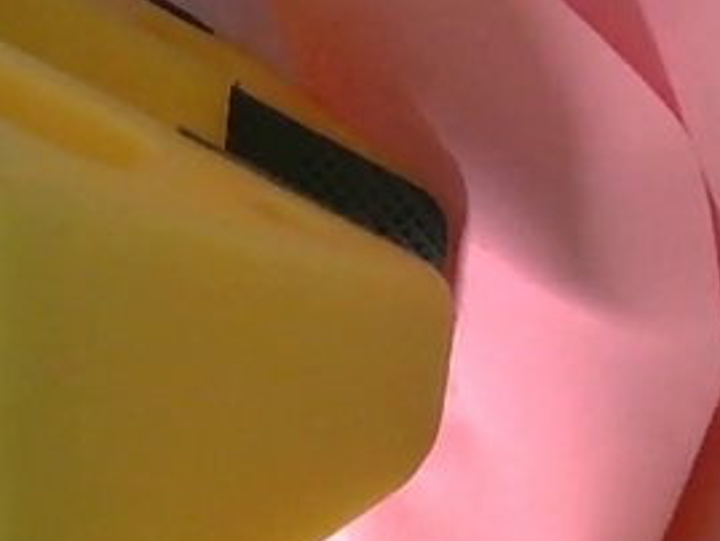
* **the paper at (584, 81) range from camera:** 81 mm.
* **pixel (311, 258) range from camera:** 63 mm.
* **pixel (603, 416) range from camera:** 84 mm.
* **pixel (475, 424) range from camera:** 95 mm.
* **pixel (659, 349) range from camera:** 79 mm.
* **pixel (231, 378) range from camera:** 60 mm.
